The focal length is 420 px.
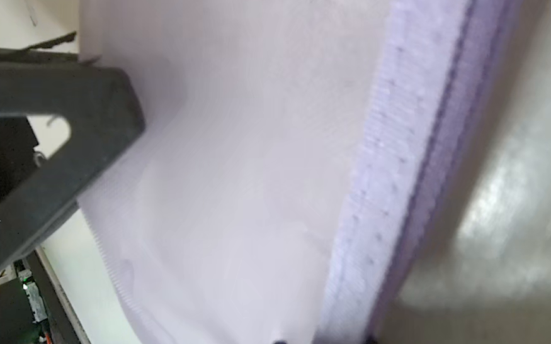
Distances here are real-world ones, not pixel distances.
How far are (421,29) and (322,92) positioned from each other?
21 millimetres

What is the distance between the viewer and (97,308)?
0.332m

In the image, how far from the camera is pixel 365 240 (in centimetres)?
7.9

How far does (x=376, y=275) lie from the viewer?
8.0 cm

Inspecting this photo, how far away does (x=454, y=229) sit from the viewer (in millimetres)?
71

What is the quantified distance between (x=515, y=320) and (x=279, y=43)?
0.192ft

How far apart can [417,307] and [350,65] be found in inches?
1.81

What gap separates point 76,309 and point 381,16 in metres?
0.417

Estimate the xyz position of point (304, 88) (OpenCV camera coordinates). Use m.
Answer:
(0.006, -0.014, 0.075)

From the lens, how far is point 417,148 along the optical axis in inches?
2.57

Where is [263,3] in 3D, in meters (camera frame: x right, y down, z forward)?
(-0.002, -0.028, 0.072)

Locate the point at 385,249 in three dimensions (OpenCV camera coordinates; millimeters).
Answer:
(20, 13, 77)

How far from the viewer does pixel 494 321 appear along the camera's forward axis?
0.234 feet

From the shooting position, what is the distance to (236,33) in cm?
8.0

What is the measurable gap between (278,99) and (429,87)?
2.9 cm

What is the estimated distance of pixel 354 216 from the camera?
7.9cm

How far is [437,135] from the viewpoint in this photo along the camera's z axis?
63 millimetres
